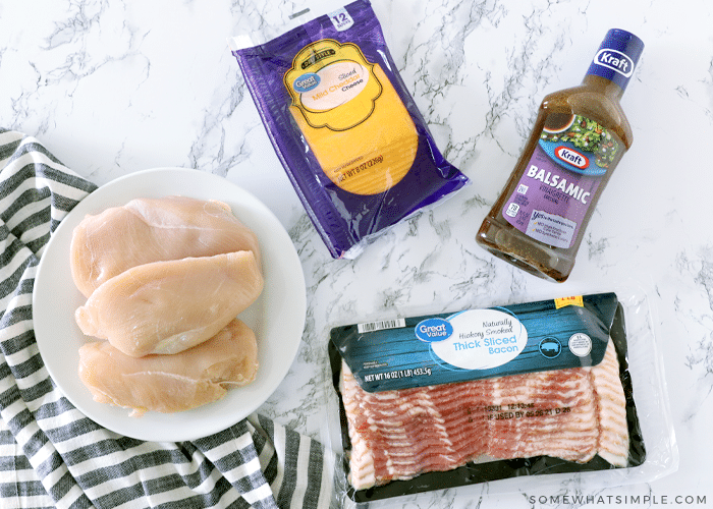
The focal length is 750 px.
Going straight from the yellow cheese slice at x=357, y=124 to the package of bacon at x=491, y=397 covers 249 mm.
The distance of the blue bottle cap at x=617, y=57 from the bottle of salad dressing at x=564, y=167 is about 90 mm.
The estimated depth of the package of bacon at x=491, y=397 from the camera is 613 mm.
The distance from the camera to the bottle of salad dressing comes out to 584 mm.
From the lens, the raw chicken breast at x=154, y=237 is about 569 mm away.
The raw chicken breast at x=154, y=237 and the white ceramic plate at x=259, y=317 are 106 mm apart.
